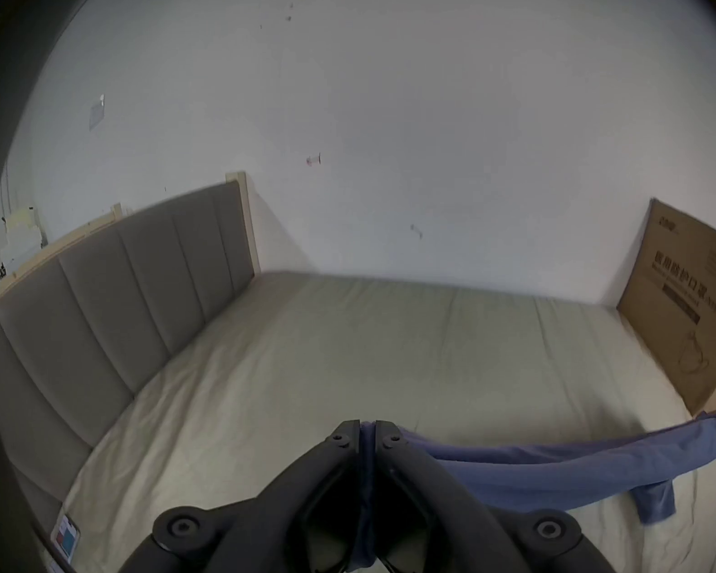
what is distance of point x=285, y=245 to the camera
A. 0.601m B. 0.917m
B. 0.917m

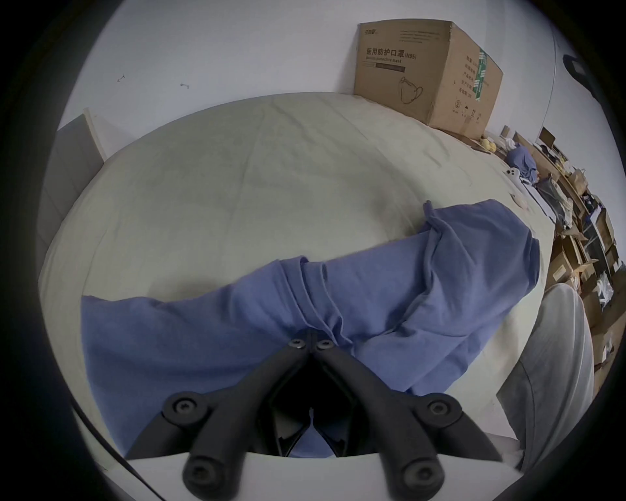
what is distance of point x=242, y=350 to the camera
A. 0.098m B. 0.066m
A. 0.098m

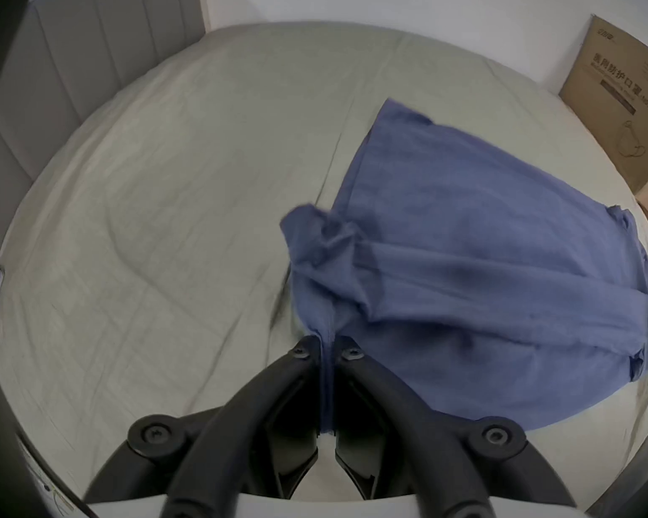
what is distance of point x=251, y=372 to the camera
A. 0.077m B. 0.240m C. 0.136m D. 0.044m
C. 0.136m

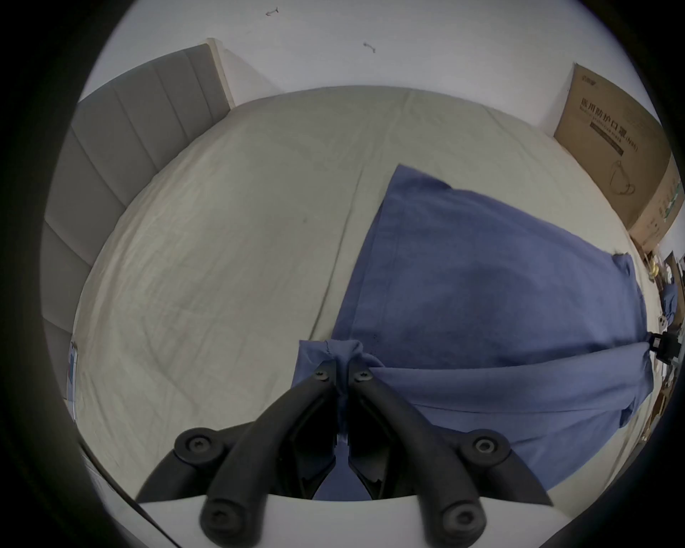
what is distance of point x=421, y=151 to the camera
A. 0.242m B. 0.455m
A. 0.242m

